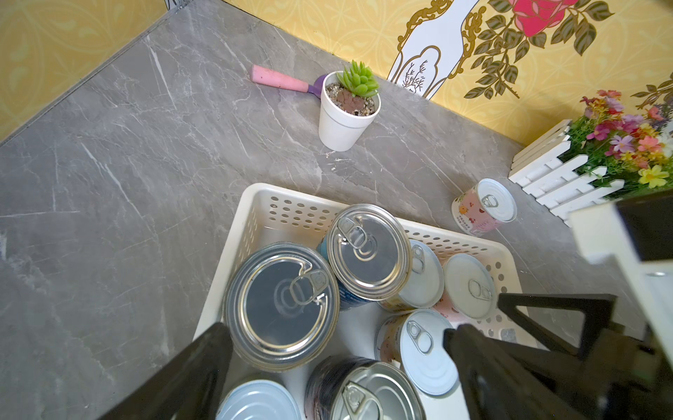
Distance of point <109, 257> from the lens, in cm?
Around 24.9 cm.
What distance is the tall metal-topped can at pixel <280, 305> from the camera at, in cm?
Around 17.8 cm.
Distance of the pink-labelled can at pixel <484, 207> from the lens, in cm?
Around 36.7 cm.
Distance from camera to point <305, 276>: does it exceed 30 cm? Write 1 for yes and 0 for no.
0
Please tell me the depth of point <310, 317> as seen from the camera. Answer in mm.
Around 181 mm.
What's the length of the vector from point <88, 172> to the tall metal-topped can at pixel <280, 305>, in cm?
Around 29.2 cm.
